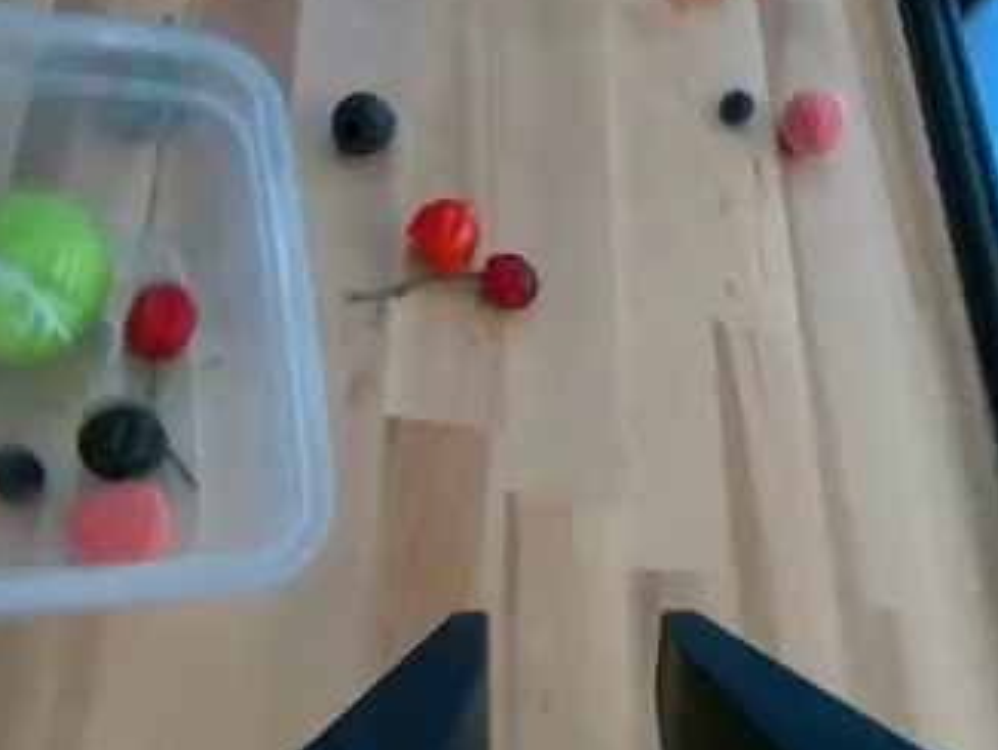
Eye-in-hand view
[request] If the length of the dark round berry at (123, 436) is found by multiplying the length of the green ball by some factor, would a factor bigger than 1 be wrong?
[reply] yes
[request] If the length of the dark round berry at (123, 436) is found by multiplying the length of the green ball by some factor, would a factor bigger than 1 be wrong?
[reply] yes
